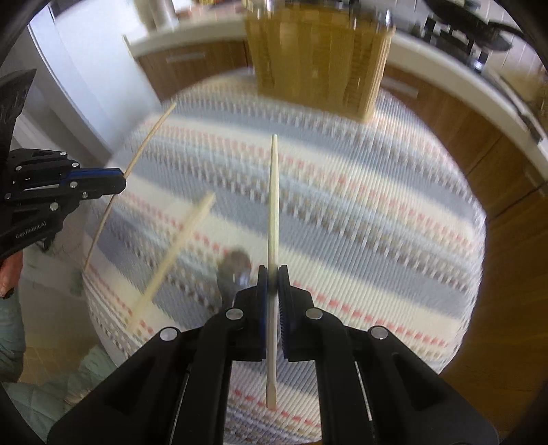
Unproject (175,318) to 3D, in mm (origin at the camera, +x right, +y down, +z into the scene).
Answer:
(-105, 104, 192)

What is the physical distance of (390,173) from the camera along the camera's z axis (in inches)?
8.84

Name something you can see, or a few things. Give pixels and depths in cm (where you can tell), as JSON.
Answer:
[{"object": "dark spoon", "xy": [236, 265], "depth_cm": 20.7}, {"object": "pale chopstick", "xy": [273, 205], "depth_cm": 13.9}, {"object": "white appliance", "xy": [86, 79]}]

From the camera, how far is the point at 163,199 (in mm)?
249

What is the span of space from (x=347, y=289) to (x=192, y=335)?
159 millimetres

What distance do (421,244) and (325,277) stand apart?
11.7 centimetres

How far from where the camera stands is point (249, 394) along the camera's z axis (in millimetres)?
157

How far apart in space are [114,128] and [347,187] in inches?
27.42

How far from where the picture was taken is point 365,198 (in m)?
0.22

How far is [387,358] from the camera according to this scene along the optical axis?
4.8 centimetres

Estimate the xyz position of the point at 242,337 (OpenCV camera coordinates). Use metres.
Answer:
(-0.011, 0.042, 0.069)

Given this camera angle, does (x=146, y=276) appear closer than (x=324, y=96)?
Yes

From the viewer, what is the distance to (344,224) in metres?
0.21

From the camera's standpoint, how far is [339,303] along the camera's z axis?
0.18 m

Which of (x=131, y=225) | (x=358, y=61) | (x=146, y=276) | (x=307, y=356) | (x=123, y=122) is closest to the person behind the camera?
(x=307, y=356)

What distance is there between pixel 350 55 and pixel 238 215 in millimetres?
223

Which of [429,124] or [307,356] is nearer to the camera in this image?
[307,356]

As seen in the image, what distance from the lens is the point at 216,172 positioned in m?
0.25
